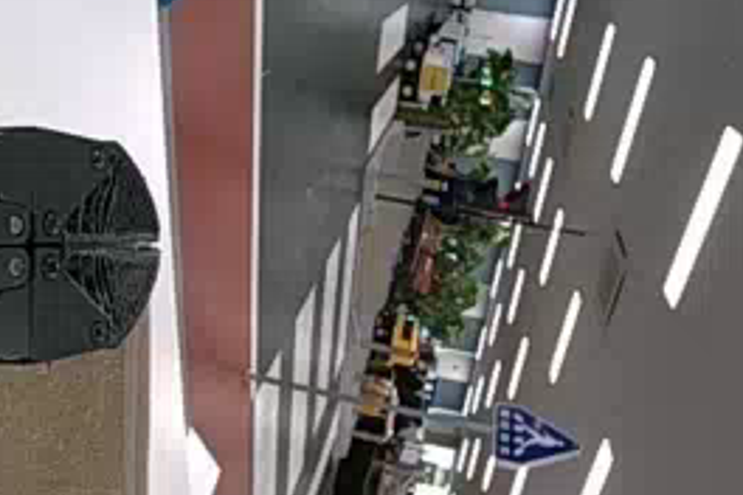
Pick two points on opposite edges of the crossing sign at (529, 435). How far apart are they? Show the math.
Actual size ~ 42.9 cm
Opposite edges: (493, 435), (564, 435)
Size in pixels = 564 - 493 = 71 px
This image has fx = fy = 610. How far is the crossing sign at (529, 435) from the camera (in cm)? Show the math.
Distance from the camera = focal length * actual size / size in pixels = 610 * 42.9 / 71 = 368.6 cm
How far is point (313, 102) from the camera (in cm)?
431.7
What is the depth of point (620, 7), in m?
7.824
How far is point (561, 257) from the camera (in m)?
8.498
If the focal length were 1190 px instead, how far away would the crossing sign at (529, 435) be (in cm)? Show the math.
Distance from the camera = focal length * actual size / size in pixels = 1190 * 42.9 / 71 = 719.0 cm
